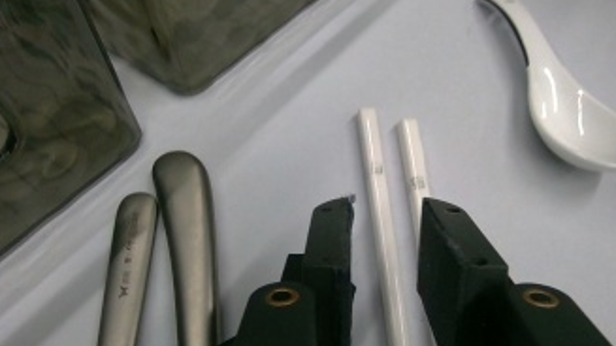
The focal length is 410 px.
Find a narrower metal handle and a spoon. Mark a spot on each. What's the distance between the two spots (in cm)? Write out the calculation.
Narrower metal handle: at (134, 220), depth: about 13.6 cm
Spoon: at (586, 134), depth: about 18.3 cm
Gap in the image plane: about 18.2 cm
Depth gap = 18.3 - 13.6 = 4.7 cm
Distance = sqrt(gap in the image plane^2 + depth gap^2) = sqrt(18.2^2 + 4.7^2) = 18.8 cm
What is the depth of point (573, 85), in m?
0.191
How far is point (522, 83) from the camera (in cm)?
19.8
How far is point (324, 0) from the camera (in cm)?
21.3
